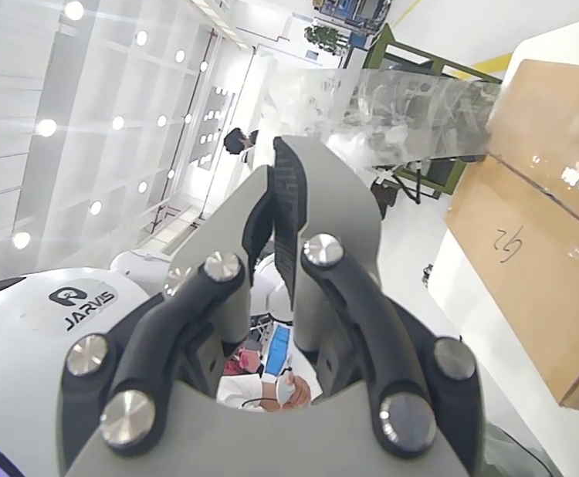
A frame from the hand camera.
- What's the distance to pixel (x=335, y=388) from the camera position? Use inches. Tell me briefly.
- The camera is 3.3 inches from pixel (x=335, y=388).
- How far off is pixel (x=372, y=424) from whoever took this picture? Use inches. Tell me briefly.
- It's roughly 2.5 inches from the lens.
- How much distance lies between pixel (x=496, y=378) and pixel (x=218, y=115), point to point? Use inches. Tell me briefly.
- Around 277.2 inches.
- Assess if pixel (x=170, y=382) is at a larger distance from the camera than pixel (x=218, y=115). Write 1 for yes and 0 for no.
- 0
- Where along the depth axis is pixel (x=339, y=194), counting from the camera? Use inches. Tell me briefly.
- I'd estimate 4.0 inches.
- whats closer to the camera pixel (x=496, y=378) or pixel (x=560, y=82)
Tell me briefly.
- Pixel (x=560, y=82).
